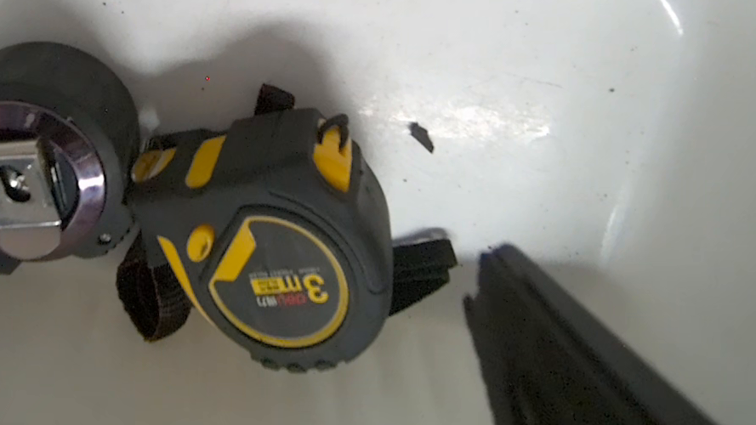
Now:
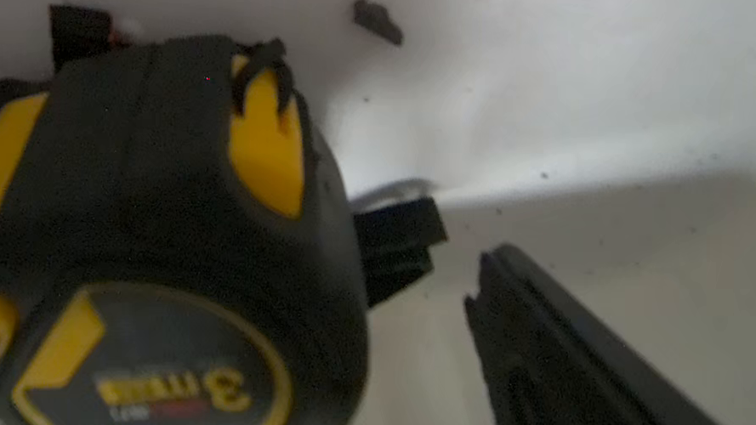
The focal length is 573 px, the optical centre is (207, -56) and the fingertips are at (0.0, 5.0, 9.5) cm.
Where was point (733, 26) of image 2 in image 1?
[589, 179]
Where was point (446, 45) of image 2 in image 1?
[453, 158]
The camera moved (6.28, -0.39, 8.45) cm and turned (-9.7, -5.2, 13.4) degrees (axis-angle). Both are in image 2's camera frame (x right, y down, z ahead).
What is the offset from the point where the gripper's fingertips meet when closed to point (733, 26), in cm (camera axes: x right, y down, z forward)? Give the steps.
In image 1: (589, 179)
Lens distortion: small
Without the rotation = (589, 179) rotated by (9.7, 5.2, -13.4) degrees = (686, -16)
Parallax in x = 686 − 733 = -47 px
Pixels from centre = 686 − 207 = 479 px
Depth = (focal length × move right − pixels from centre × move ahead) / parallax = (573 × 6.28 − 479 × 8.45) / (-47) = (3598.44 − 4047.55) / (-47) = -449.11 / (-47) = 9.6 cm
Right of the camera = (x − centre x) × depth / focal length = (733 − 207) × 9.6 / 573 = 8.8 cm
Down from the camera = (y − centre y) × depth / focal length = (26 − (-56)) × 9.6 / 573 = 1.4 cm
From the fingertips = (right, down, depth) − fingertips = (8.8, 1.4, 9.6) − (0.0, 5.0, 9.5) = (8.8, -3.6, 0.1) cm
Between the fingers? no
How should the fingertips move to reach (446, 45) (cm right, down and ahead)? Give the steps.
In image 1: (453, 158)
Lens distortion: small
Without the rotation = (453, 158) rotated by (9.7, 5.2, -13.4) degrees = (538, -7)
Parallax in x = 538 − 446 = 92 px
Pixels from centre = 538 − 207 = 331 px
Depth = (focal length × move right − pixels from centre × move ahead) / parallax = (573 × 6.28 − 331 × 8.45) / 92 = (3598.44 − 2796.95) / 92 = 801.49 / 92 = 8.7 cm
Right of the camera = (x − centre x) × depth / focal length = (446 − 207) × 8.7 / 573 = 3.6 cm
Down from the camera = (y − centre y) × depth / focal length = (45 − (-56)) × 8.7 / 573 = 1.5 cm
From the fingertips = (right, down, depth) − fingertips = (3.6, 1.5, 8.7) − (0.0, 5.0, 9.5) = (3.6, -3.5, -0.8) cm
Between the fingers? no
